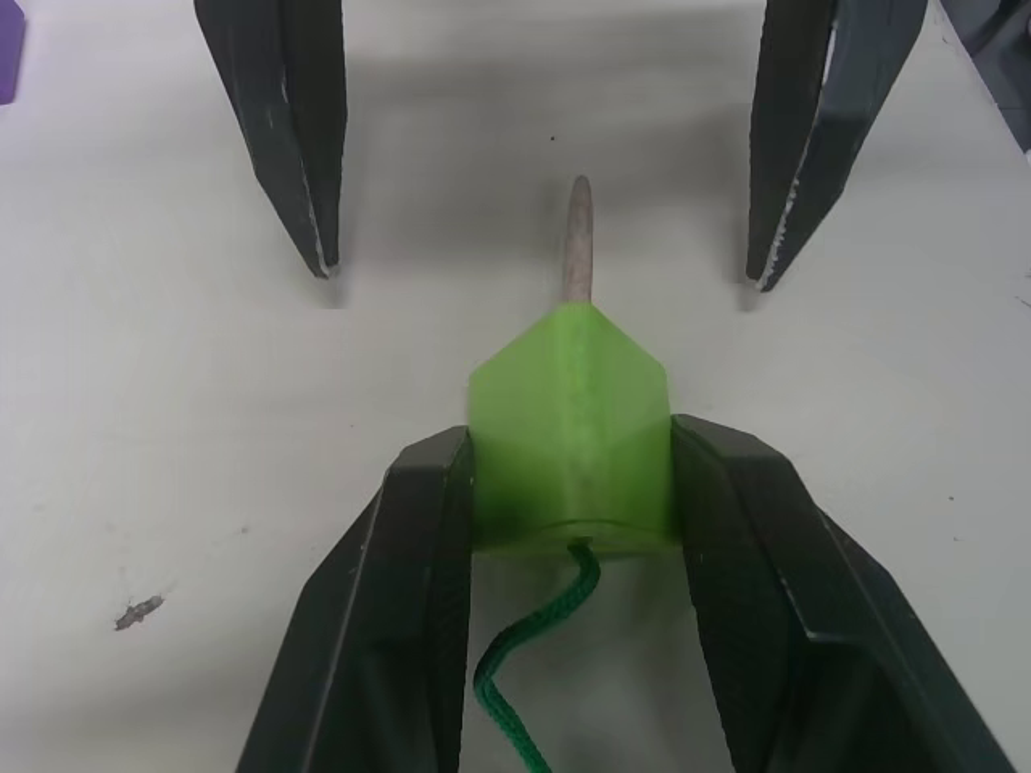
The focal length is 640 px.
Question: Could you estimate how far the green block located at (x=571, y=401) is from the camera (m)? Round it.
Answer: I'd estimate 0.08 m.

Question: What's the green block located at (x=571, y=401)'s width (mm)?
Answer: I'd say 29 mm.

